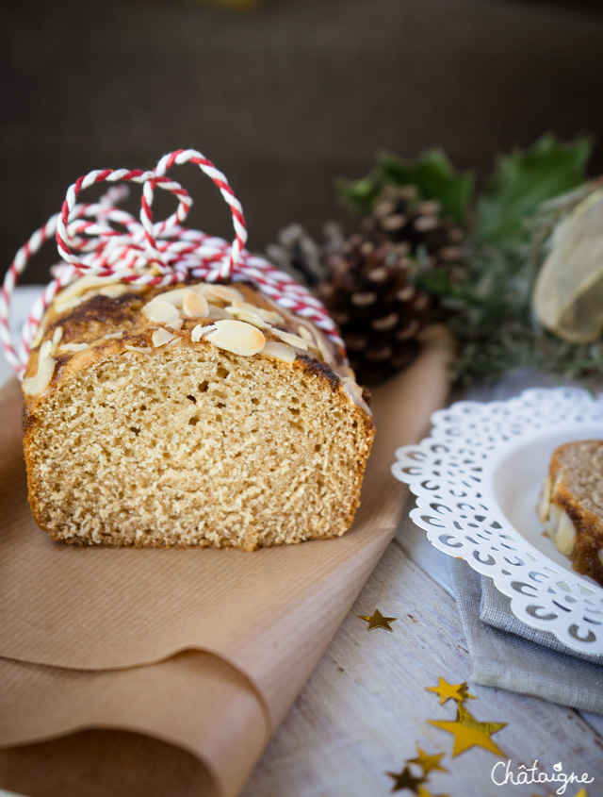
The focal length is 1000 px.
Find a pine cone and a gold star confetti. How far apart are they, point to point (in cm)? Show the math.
Pine cone: pixel (372, 303), depth ≈ 37.1 cm
Gold star confetti: pixel (470, 732), depth ≈ 23.6 cm
Offset across the image ≈ 11.5 cm
Depth offset = 37.1 − 23.6 = 13.5 cm
Straight-line distance = √(offset across the image² + depth offset²) = √(11.5² + 13.5²) = 17.7 cm
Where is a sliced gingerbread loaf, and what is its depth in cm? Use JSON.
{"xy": [190, 421], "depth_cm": 28.0}
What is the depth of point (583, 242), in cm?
36.9
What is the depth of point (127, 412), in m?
0.276
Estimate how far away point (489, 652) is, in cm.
25.1
